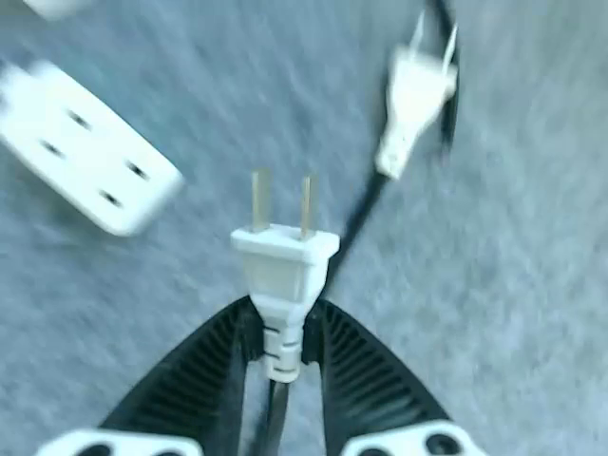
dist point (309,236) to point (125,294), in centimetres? approx 8.5 cm
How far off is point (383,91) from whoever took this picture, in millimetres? Close to 161 mm.
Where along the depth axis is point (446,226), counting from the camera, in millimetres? It's 168 mm away.
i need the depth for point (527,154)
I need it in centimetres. Approximately 17.1 cm.
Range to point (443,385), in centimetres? The depth is 17.0 cm.
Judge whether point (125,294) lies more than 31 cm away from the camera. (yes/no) No.
